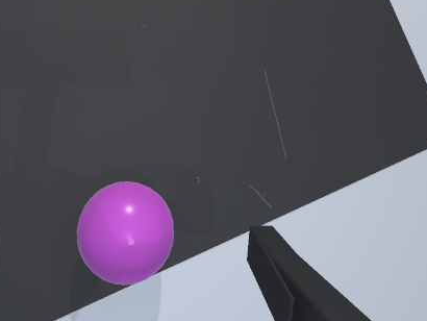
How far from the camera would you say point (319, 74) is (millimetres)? 269 millimetres
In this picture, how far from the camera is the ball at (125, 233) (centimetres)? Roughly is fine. 15 centimetres
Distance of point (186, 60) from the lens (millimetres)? 226 millimetres
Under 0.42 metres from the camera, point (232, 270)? yes
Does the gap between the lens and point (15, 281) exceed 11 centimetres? yes
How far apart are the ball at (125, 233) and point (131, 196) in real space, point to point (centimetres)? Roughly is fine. 2 centimetres
